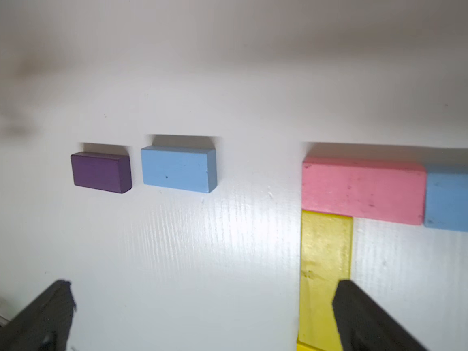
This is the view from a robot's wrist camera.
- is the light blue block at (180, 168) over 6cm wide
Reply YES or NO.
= NO
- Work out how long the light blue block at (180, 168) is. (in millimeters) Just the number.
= 60
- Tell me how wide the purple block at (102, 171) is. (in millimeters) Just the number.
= 31
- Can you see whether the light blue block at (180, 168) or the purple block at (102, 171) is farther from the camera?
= purple block
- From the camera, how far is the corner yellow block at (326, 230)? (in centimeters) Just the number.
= 16.7
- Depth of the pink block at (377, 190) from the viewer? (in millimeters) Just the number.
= 149
